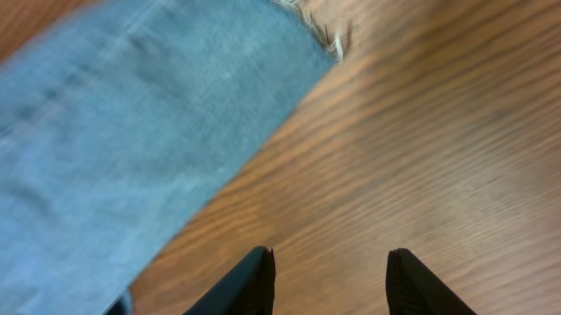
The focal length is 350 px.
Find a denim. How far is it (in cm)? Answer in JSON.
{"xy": [144, 96], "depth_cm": 23.1}
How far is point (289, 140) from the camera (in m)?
0.231
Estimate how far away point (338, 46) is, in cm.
20.2
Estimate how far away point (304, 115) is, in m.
0.222
